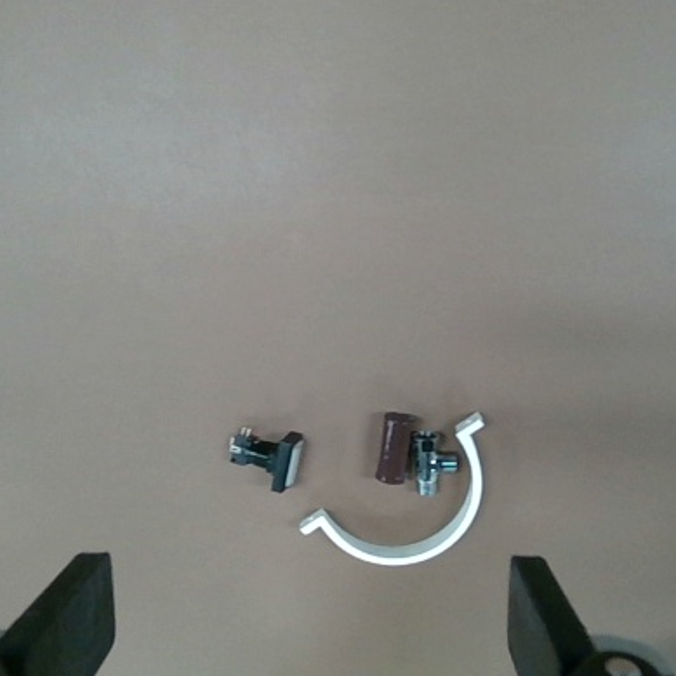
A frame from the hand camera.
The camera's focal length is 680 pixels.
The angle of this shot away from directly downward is 11 deg.
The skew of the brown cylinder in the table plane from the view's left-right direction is 83 deg.
